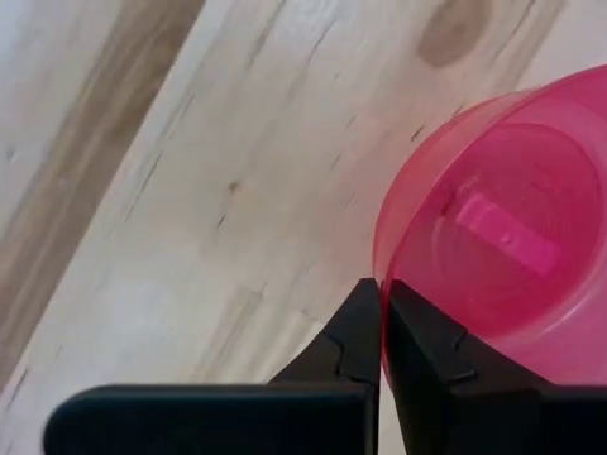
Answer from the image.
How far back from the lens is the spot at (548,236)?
Approximately 0.139 metres.

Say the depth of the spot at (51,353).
Approximately 0.136 metres.

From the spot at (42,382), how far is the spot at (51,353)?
Approximately 0.011 metres.

